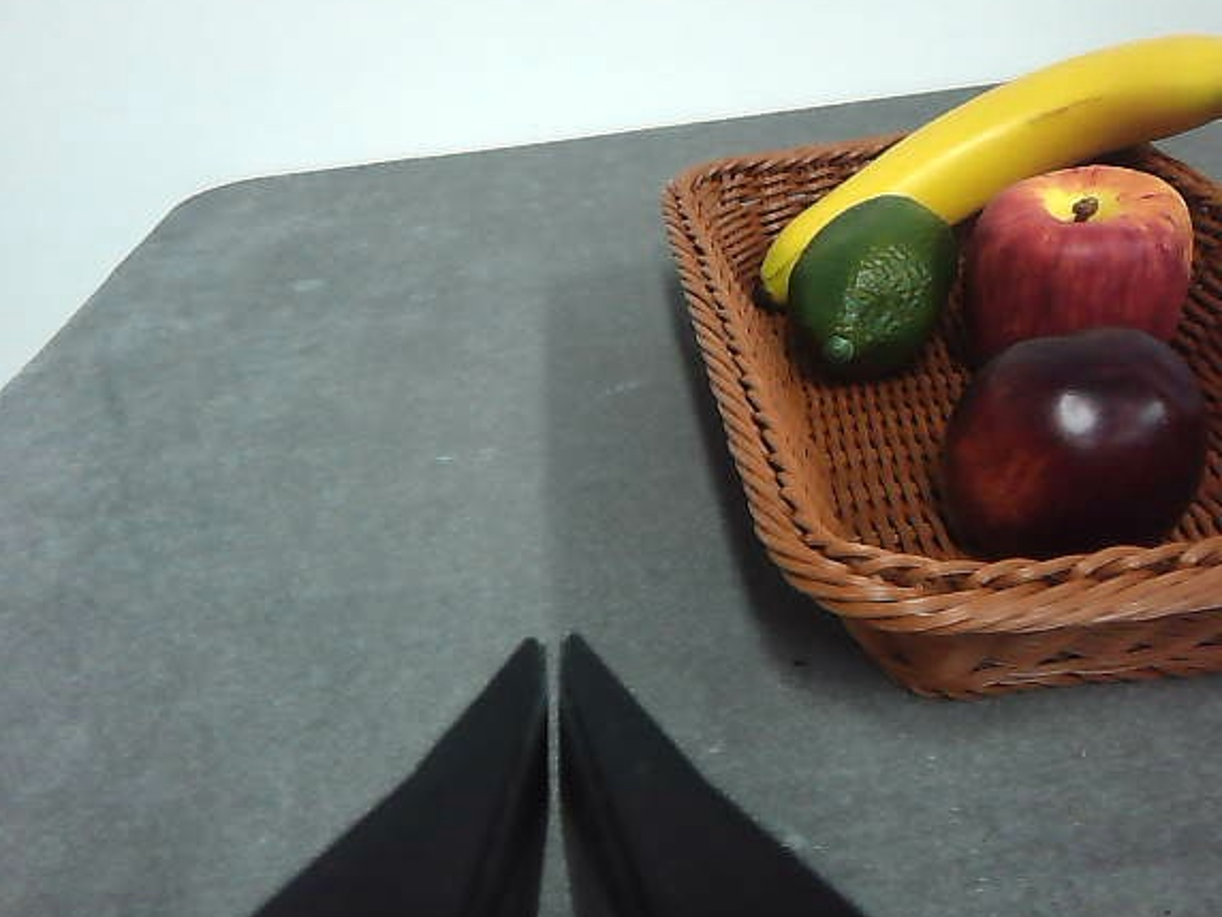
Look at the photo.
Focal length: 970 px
Query: If you guide a person sharing the camera's view toward the red-and-yellow apple at (1082,249) by clock directions, with 12 straight ahead, is it closer to 9 o'clock or 3 o'clock?
Result: 3 o'clock
Query: With columns numbered from the right edge, is the column shift that would bring the wicker basket at (834,462) to the centre positive or negative?
Result: positive
Query: Turn the photo upside down with a half-turn. Is the green fruit at (872,281) then to the left or right of the red-and-yellow apple at (1082,249)?
Result: right
Query: If the banana at (1139,90) tows the green fruit at (872,281) behind it, which way is the pair heading in the image, left or right?
Result: right
